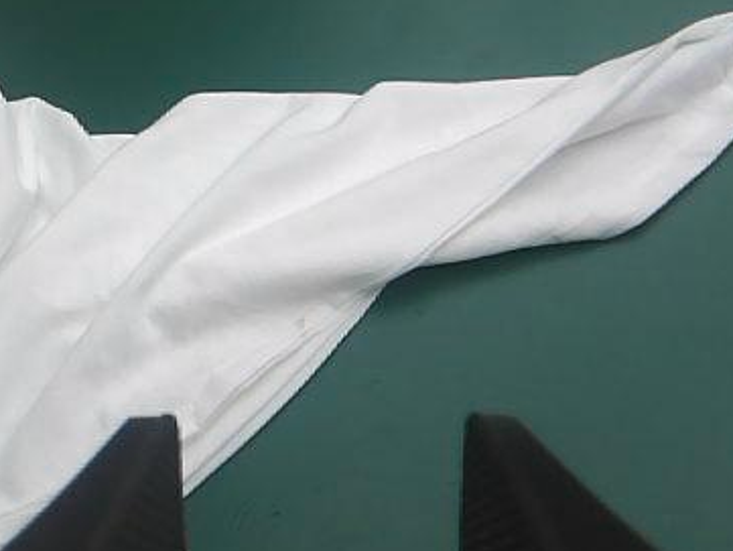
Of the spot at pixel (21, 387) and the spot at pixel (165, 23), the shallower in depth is the spot at pixel (21, 387).
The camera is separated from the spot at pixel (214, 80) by 52cm.
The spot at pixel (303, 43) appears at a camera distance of 53cm.
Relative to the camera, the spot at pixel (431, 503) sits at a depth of 41cm.
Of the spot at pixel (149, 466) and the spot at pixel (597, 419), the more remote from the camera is the spot at pixel (597, 419).
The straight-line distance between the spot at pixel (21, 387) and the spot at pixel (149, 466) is 37cm.
